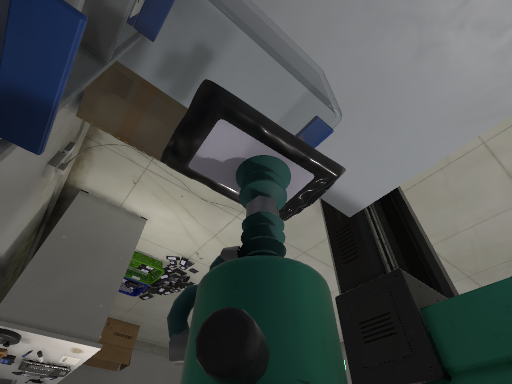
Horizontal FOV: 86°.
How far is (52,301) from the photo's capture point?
1207 mm

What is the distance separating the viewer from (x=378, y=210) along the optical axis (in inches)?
41.50

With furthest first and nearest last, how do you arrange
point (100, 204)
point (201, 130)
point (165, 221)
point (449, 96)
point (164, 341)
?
point (164, 341) > point (165, 221) > point (100, 204) > point (449, 96) > point (201, 130)

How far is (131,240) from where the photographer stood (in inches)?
63.19

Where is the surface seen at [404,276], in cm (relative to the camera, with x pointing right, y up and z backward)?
(26.0, -14.8, -48.5)

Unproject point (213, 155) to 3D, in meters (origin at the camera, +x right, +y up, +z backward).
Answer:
(-0.018, 0.015, -0.116)

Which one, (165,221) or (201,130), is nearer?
(201,130)

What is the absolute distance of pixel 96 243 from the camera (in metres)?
1.47

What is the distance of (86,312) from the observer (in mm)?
1264

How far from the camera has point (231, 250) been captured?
95 millimetres

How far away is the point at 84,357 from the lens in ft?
4.26

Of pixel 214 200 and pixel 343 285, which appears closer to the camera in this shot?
pixel 343 285

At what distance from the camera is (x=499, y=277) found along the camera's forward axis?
7.094ft

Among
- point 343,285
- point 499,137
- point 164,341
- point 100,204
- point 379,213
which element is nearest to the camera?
point 343,285

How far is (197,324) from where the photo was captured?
0.218ft

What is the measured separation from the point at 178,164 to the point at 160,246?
198.4 centimetres

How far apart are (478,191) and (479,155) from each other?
276 millimetres

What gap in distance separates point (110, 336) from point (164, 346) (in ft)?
2.81

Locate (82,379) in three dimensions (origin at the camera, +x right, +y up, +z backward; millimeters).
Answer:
(-1718, -1856, -2735)

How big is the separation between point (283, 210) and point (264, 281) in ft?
0.25

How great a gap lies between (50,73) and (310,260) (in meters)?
2.09

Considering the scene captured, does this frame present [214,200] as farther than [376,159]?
Yes

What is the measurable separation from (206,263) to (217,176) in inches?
81.77
